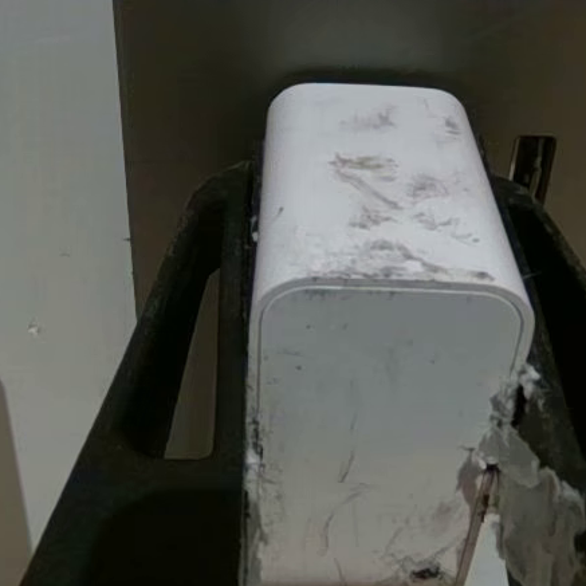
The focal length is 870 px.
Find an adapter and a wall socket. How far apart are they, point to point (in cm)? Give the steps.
Adapter: pixel (385, 334), depth ≈ 9.0 cm
Wall socket: pixel (365, 44), depth ≈ 11.7 cm
Gap across the image ≈ 3.6 cm
Depth gap = 11.7 − 9.0 = 2.7 cm
Distance = √(gap across the image² + depth gap²) = √(3.6² + 2.7²) = 4.5 cm
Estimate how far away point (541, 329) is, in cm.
9.5
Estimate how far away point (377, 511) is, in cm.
10.2
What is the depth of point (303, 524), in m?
0.103
